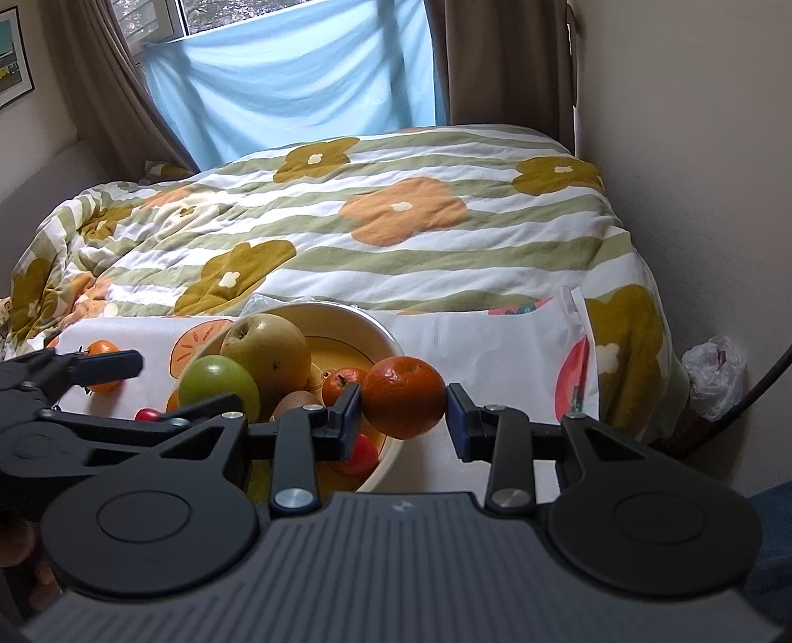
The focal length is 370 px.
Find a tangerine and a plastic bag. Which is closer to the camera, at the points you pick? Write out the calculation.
Tangerine: pixel (402, 393), depth ≈ 12.7 cm
Plastic bag: pixel (713, 365), depth ≈ 48.6 cm
Compare the depths: 12.7 < 48.6
Answer: tangerine
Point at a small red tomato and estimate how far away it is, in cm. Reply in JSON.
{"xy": [364, 461], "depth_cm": 21.5}
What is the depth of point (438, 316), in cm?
32.9
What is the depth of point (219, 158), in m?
1.521
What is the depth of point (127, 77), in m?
1.072
